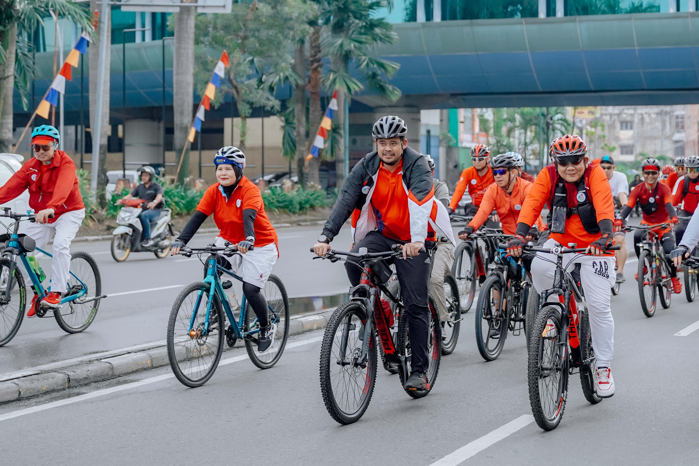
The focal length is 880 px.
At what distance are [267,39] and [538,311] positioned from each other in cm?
2560

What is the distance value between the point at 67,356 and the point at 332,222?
3.02m

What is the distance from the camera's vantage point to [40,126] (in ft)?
25.0

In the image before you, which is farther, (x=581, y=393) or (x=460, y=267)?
(x=460, y=267)

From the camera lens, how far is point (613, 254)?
5.94 m

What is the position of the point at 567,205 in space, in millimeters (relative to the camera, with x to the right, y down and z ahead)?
(1496, -191, 6037)

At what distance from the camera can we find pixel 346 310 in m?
5.31

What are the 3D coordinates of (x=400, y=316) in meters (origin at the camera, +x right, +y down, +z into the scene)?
(0.35, 0.56, 5.92)

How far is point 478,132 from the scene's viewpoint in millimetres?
73619

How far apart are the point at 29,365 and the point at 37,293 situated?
1043 mm

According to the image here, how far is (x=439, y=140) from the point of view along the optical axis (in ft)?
189

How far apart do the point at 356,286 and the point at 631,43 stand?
33856mm

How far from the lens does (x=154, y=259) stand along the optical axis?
54.3ft

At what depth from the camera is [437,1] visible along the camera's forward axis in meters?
41.4

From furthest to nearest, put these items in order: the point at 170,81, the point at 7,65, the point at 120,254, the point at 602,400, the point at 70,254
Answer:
the point at 170,81, the point at 7,65, the point at 120,254, the point at 70,254, the point at 602,400

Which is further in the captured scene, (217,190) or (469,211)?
(469,211)

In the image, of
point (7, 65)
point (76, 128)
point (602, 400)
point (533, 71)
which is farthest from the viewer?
point (76, 128)

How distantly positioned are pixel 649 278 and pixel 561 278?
5254mm

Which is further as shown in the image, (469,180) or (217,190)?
(469,180)

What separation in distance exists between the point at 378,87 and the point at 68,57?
42.7 feet

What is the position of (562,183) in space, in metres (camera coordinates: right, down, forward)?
(1.45, -0.34, 5.99)

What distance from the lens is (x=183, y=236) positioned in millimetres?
6785

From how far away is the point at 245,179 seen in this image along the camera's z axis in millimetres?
7037
